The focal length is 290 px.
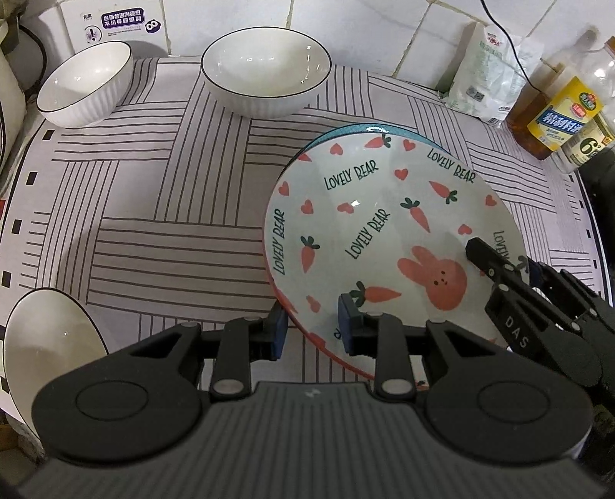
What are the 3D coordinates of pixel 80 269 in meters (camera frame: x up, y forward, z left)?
(-0.027, 0.187, 0.197)

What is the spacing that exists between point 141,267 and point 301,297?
13.5 centimetres

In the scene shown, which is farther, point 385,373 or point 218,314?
point 218,314

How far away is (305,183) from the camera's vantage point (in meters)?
0.199

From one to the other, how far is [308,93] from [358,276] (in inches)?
5.89

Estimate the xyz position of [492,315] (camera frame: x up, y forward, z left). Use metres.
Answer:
(-0.045, 0.138, -0.105)

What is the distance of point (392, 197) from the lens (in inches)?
8.78

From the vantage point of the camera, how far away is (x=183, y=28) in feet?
0.818

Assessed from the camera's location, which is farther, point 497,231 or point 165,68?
point 165,68

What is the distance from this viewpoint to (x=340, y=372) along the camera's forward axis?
199mm

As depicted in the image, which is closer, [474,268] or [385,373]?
[385,373]

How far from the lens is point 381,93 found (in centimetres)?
30.8

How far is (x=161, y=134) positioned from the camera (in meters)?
0.240

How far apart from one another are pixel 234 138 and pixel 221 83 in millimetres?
62

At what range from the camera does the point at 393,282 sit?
0.195 m

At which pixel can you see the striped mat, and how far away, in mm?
(162,246), 208 mm

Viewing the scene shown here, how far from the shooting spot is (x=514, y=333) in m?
0.119

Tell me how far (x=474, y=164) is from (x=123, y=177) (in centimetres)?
37.8
